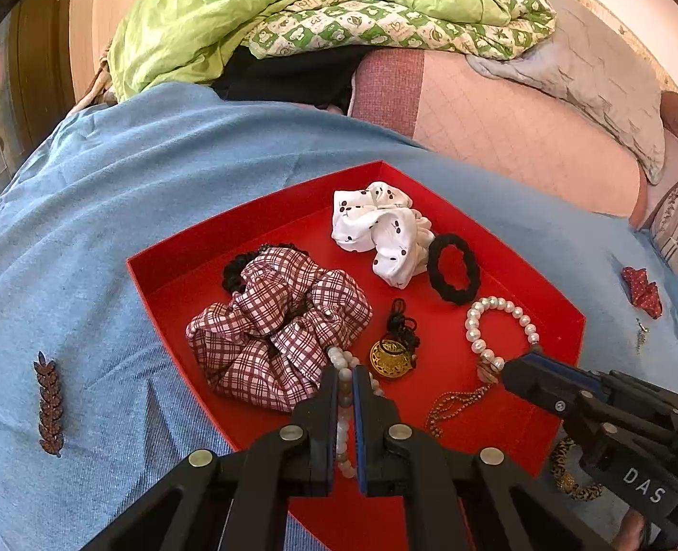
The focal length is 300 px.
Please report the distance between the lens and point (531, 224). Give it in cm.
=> 32.6 cm
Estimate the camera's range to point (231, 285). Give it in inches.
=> 6.9 in
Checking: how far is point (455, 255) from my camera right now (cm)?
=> 24.2 cm
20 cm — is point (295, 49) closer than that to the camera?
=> nope
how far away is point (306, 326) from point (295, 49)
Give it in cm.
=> 46.4 cm
